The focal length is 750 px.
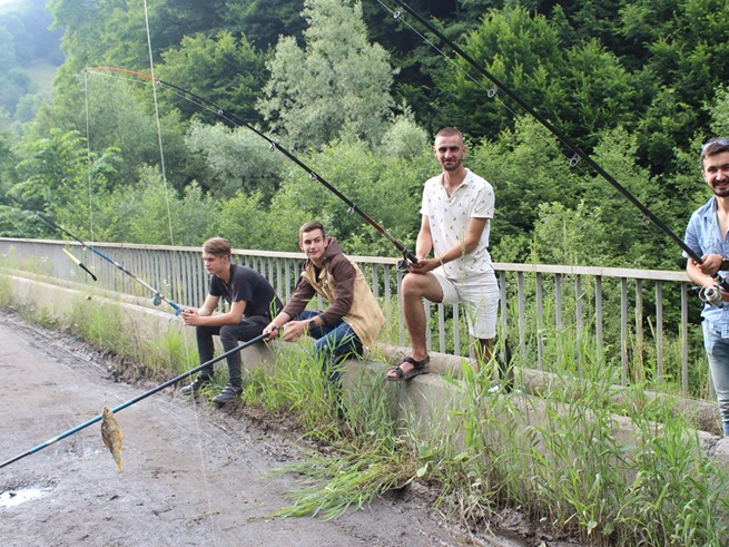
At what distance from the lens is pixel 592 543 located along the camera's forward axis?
3.63 meters

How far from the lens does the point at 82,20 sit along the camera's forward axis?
46760mm

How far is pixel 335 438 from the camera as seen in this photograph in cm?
545

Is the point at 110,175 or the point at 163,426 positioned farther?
the point at 110,175

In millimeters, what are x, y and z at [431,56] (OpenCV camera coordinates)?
(2956, -9590, 32918)

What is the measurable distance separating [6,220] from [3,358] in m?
16.7

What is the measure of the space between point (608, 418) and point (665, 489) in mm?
443

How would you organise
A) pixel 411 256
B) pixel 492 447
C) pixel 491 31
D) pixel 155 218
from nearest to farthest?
pixel 492 447, pixel 411 256, pixel 155 218, pixel 491 31

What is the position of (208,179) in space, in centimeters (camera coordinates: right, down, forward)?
(-593, -359, 2939)

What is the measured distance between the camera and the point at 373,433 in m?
5.05

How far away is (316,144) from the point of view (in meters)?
29.2

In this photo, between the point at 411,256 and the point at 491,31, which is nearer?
the point at 411,256

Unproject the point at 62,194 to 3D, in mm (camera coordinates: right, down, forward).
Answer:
(-7931, -2101, 20594)

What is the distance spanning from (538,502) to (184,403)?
408 cm

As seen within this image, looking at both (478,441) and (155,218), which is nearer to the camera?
(478,441)

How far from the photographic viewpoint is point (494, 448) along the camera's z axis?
4164 millimetres

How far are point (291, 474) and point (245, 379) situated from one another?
192 centimetres

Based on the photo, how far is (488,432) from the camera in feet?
13.7

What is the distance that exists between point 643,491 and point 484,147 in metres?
19.4

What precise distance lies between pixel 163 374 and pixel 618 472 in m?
5.57

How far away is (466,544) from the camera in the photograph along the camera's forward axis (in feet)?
12.9

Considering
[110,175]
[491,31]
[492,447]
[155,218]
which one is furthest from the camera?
[491,31]

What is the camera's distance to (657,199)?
739 inches
